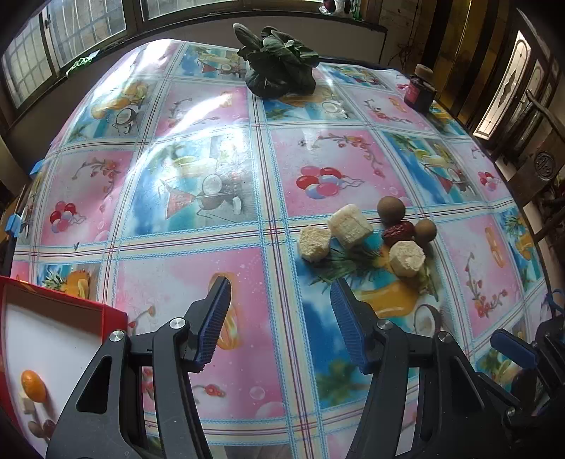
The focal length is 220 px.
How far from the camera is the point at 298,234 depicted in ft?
0.548

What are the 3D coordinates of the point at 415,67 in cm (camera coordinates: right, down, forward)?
(86.4, -104.4, 88.6)

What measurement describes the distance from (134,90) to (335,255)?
36.1 cm

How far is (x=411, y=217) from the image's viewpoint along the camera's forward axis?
0.180 meters

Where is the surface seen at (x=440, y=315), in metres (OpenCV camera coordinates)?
(0.134, 0.070, 0.135)

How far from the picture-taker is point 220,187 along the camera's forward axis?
0.188 m

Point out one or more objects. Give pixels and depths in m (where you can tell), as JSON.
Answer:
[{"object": "red date", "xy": [399, 231], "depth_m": 0.157}, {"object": "red tray", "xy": [106, 313], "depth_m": 0.102}, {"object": "cork lid", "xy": [423, 72], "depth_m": 0.246}, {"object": "orange fruit", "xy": [34, 386]}, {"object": "dark leafy vegetable", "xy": [279, 67], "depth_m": 0.260}]

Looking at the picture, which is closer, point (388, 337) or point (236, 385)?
point (388, 337)

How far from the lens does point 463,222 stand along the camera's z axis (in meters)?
0.181

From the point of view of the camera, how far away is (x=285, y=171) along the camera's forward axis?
200mm

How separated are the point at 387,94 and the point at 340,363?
44.4 cm

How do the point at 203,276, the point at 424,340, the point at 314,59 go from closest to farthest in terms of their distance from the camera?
the point at 424,340
the point at 203,276
the point at 314,59

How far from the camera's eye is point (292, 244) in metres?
0.163

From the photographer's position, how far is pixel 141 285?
141 millimetres

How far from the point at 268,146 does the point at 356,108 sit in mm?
167

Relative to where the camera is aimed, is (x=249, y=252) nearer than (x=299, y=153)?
Yes

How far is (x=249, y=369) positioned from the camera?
118 millimetres

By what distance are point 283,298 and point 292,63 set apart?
1.048ft
